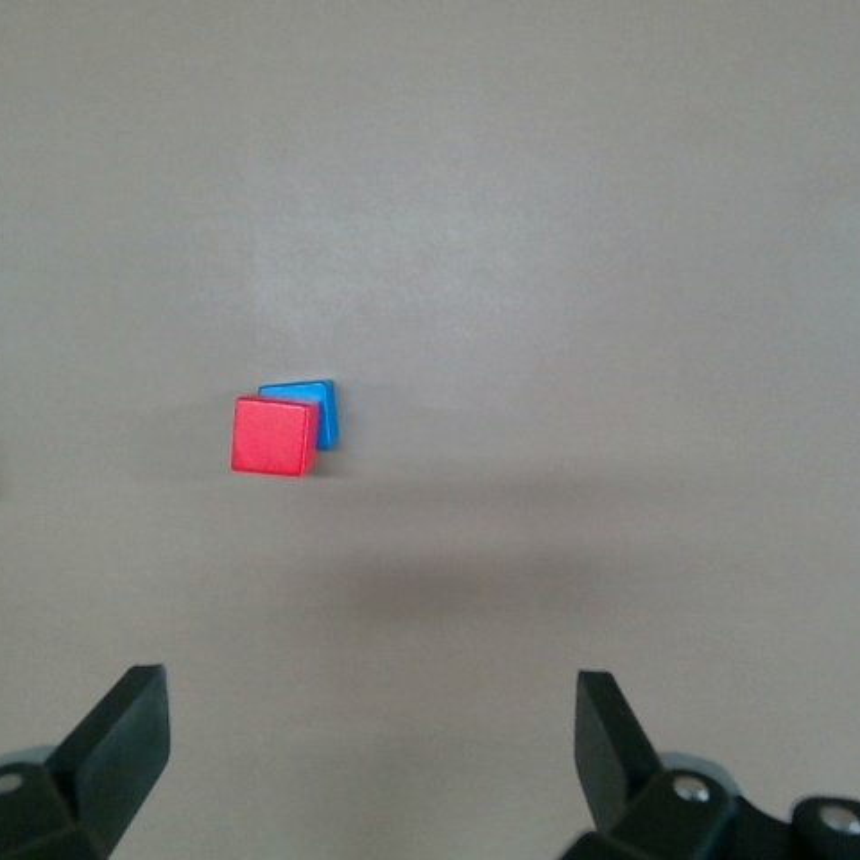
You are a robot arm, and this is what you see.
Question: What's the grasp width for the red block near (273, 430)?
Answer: about 5.4 centimeters

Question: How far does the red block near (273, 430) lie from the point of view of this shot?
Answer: about 45.5 centimeters

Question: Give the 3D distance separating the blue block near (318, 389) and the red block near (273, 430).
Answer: about 6.4 centimeters

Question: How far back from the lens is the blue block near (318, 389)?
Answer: about 50.6 centimeters

